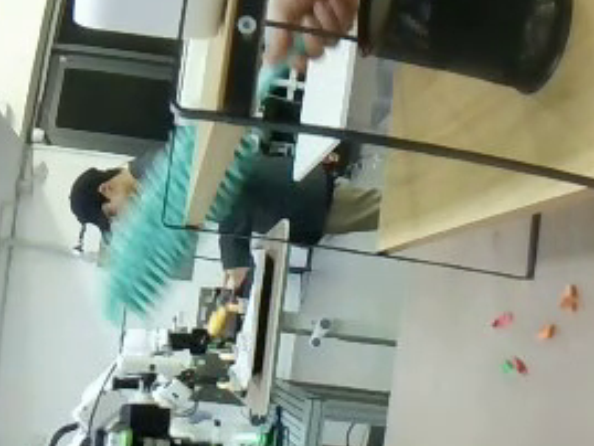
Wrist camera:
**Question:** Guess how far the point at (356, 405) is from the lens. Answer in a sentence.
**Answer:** In camera coordinates, the point at (356, 405) has a depth of 2433 millimeters.

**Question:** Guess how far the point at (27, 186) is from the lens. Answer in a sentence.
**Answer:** In camera coordinates, the point at (27, 186) has a depth of 5927 millimeters.

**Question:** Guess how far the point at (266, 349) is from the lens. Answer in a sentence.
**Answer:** In camera coordinates, the point at (266, 349) has a depth of 2279 millimeters.

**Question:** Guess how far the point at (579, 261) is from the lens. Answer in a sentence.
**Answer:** In camera coordinates, the point at (579, 261) has a depth of 655 millimeters.

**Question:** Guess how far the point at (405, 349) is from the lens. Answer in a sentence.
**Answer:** In camera coordinates, the point at (405, 349) has a depth of 1076 millimeters.

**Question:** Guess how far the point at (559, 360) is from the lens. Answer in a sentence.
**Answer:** In camera coordinates, the point at (559, 360) has a depth of 659 millimeters.

